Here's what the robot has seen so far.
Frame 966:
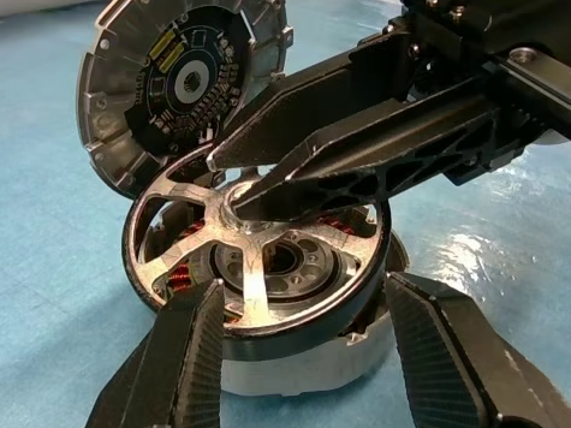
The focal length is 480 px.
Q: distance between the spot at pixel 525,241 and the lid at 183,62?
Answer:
~18.5 centimetres
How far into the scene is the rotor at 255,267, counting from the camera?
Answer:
~12.6 centimetres
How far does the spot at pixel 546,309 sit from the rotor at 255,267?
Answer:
~14.0 centimetres
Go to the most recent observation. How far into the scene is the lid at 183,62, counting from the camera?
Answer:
~15.1 centimetres
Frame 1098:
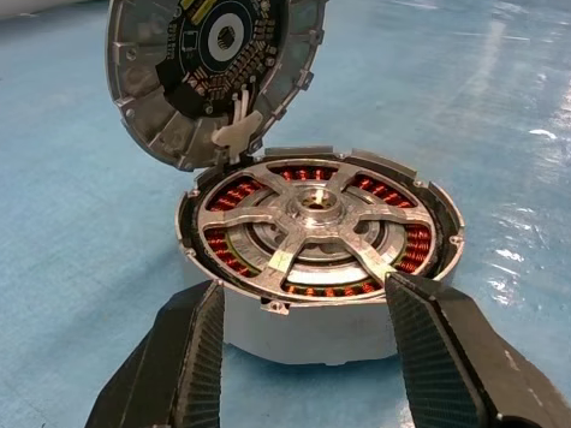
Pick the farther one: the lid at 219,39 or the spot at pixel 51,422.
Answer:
The lid at 219,39
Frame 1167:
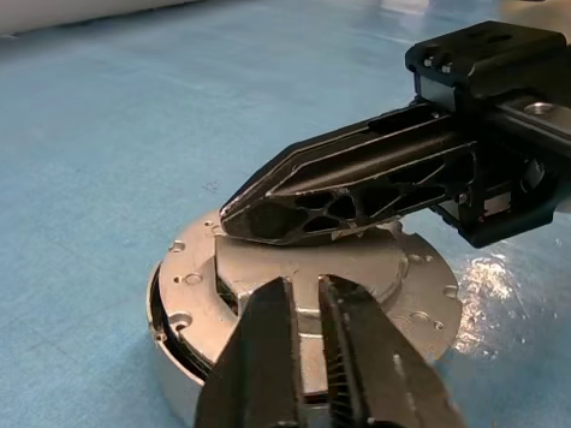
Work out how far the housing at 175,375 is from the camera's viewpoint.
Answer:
~12.2 centimetres
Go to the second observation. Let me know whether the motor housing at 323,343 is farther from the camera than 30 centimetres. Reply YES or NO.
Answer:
NO
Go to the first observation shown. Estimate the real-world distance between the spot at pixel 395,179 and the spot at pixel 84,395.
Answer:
~11.4 centimetres
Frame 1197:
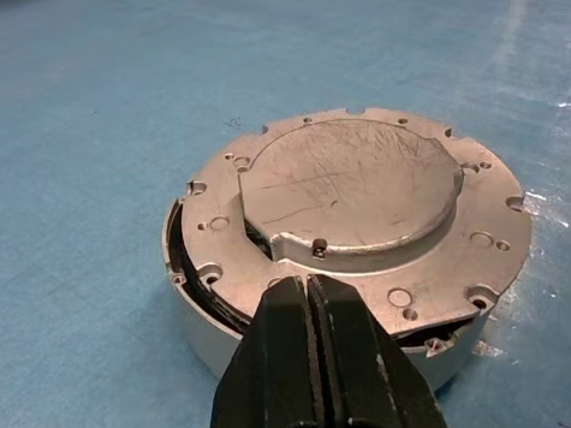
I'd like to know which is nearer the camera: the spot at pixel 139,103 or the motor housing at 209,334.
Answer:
The motor housing at 209,334
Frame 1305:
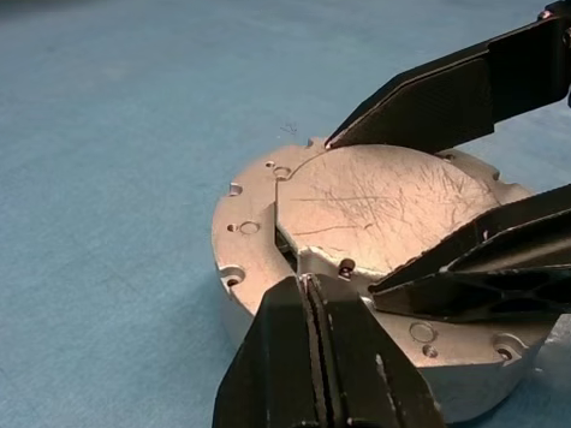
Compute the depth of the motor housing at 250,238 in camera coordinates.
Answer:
~12.1 centimetres
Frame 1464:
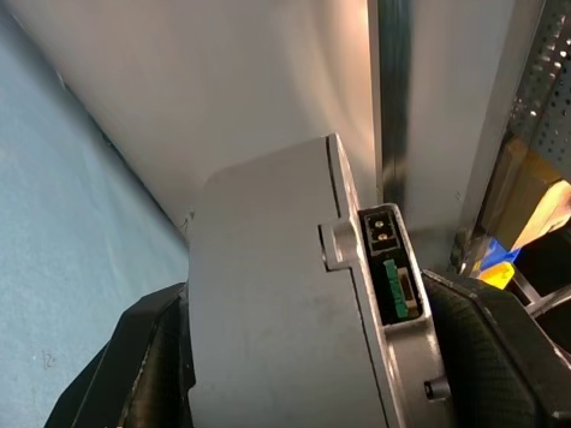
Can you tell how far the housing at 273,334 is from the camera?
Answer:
~7.3 centimetres
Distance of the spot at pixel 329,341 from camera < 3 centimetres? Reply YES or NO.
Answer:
NO
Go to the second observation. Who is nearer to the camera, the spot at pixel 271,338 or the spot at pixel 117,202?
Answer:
The spot at pixel 271,338
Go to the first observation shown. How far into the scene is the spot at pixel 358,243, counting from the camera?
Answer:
~12.8 centimetres
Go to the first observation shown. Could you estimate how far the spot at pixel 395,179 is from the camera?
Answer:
~12.2 centimetres
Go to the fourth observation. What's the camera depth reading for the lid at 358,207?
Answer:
~12.2 centimetres
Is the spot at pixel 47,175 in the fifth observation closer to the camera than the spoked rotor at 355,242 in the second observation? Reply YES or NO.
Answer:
NO
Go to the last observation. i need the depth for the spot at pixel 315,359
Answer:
~7.1 centimetres
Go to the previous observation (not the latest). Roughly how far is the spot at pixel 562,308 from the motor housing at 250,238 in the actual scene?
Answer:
~7.1 centimetres
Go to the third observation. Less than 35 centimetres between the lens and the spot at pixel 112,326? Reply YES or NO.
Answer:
YES
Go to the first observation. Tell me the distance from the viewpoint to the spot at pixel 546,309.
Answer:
~20.0 centimetres
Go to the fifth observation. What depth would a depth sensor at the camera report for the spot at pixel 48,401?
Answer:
~12.3 centimetres
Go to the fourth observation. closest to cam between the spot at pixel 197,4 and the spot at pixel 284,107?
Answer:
The spot at pixel 284,107
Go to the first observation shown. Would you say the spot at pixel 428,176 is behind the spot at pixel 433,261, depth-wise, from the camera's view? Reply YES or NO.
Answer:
NO
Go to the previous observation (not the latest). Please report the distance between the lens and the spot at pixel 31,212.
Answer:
~18.5 centimetres
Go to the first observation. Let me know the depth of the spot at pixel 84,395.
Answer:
~14.4 centimetres
